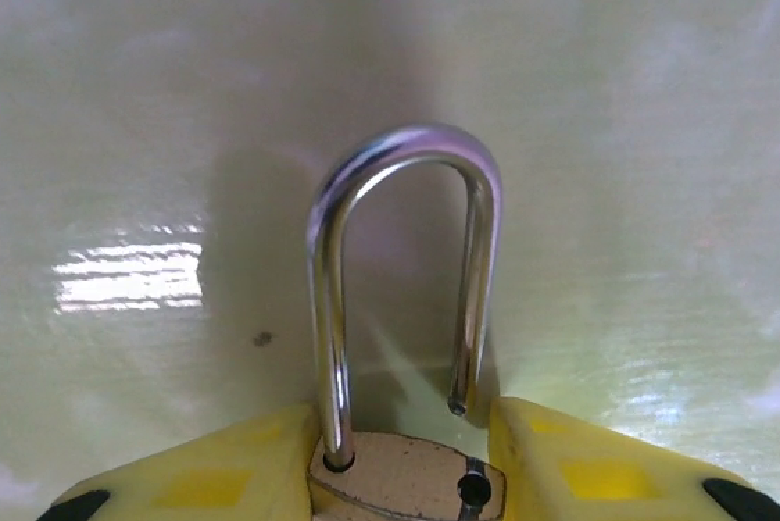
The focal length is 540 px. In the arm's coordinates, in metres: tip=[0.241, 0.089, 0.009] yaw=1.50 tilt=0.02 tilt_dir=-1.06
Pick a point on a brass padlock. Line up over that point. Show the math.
Brass padlock: pixel (404, 492)
Where the gripper would land: (404, 426)
Offset right in the image ≈ 0.001 m
Offset up in the image ≈ 0.003 m
Image right, in the arm's axes = (cos(yaw), sin(yaw)) = (cos(1.50), sin(1.50)) = (0.071, 0.997)
Image up, in the arm's axes = (-sin(yaw), cos(yaw)) = (-0.997, 0.071)
Move = offset right × image right + offset up × image up = 0.001 × (0.071, 0.997) + 0.003 × (-0.997, 0.071) = (-0.003, 0.001) m
New position = tip + move = (0.241, 0.089) + (-0.003, 0.001) = (0.238, 0.090) m
Distance to move = √((-0.003)² + 0.001²) = 0.003 m
Lined up to begin with (within 0.02 m)? 0.003 < 0.02, so yes
